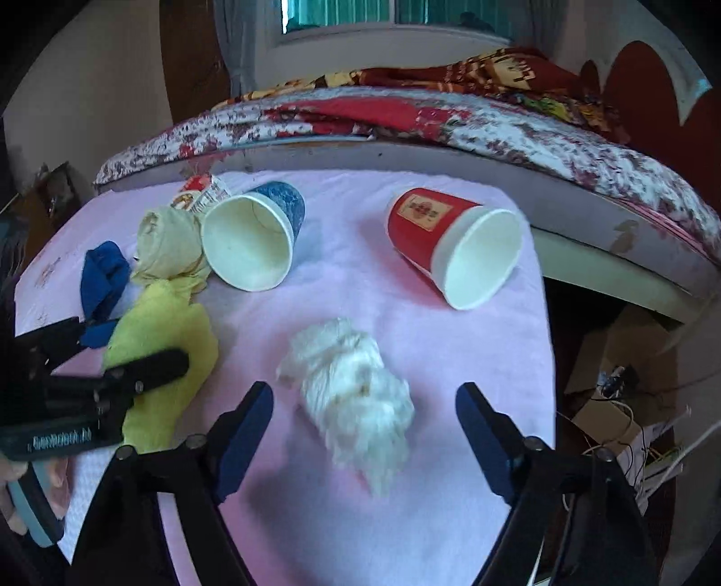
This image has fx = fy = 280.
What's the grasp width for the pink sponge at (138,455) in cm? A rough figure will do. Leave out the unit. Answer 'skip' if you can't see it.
skip

check: width of the tissue wad at (356,397) < 2 cm? (Y/N)
Answer 'skip' if you can't see it.
N

